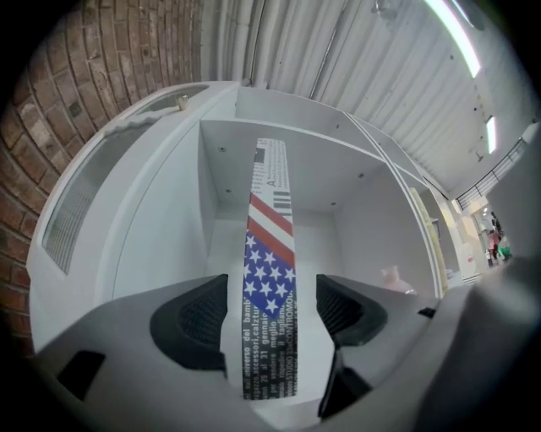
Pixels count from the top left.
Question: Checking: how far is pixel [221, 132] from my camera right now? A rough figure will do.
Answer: Around 19 cm

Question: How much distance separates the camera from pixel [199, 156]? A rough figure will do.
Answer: Around 19 cm

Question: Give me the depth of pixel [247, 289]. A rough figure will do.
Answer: Around 7 cm

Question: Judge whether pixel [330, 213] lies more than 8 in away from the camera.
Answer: Yes

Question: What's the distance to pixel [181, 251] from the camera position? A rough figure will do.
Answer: Around 17 cm

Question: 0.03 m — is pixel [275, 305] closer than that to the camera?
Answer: No

